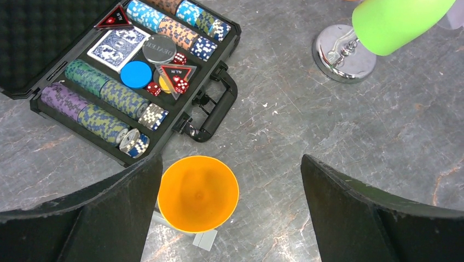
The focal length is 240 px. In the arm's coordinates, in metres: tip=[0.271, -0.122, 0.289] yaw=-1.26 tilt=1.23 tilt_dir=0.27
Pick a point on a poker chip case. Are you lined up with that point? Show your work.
Poker chip case: at (50, 34)
Where the gripper would land if lowered straight down: (220, 186)
Error right in the image ≈ -0.272 m
Error up in the image ≈ 0.243 m
Image right, in the arm's axes = (cos(yaw), sin(yaw)) = (cos(-1.26), sin(-1.26)) = (0.306, -0.952)
Image up, in the arm's axes = (-sin(yaw), cos(yaw)) = (0.952, 0.306)
Move = error right × image right + error up × image up = -0.272 × (0.306, -0.952) + 0.243 × (0.952, 0.306) = (0.148, 0.333) m
New position = tip + move = (0.271, -0.122) + (0.148, 0.333) = (0.419, 0.211) m
Distance to move = √(0.148² + 0.333²) = 0.364 m
Lined up (within 0.02 m)? 0.364 ≥ 0.02, so no
